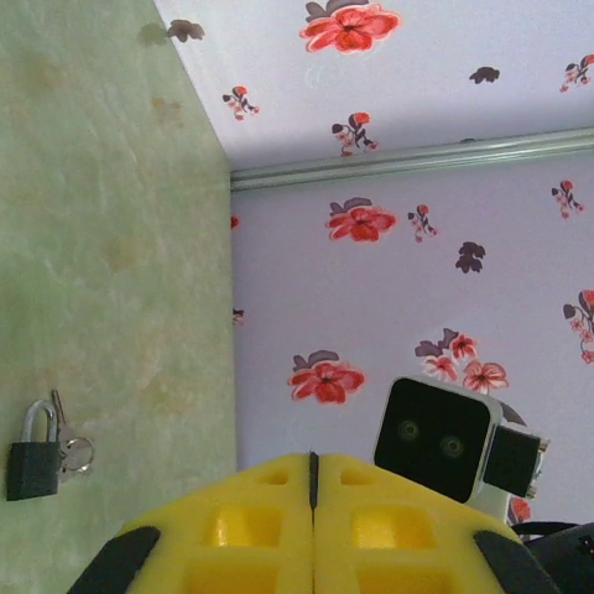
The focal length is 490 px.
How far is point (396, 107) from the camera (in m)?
0.736
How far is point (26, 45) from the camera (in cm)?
29.8
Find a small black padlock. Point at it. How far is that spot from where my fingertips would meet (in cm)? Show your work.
Where the fingertips would meet: pixel (315, 448), depth ≈ 9.5 cm
Small black padlock: pixel (32, 463), depth ≈ 25.0 cm
Ahead = object depth − fingertip depth = 25.0 − 9.5 = 15.5 cm
Right of the fingertips ≈ -14.5 cm
Down from the fingertips ≈ 5.7 cm
Total distance = √(ahead² + right² + down²) = √(15.5² + (-14.5)² + 5.7²) = 22.0 cm
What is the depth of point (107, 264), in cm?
37.2
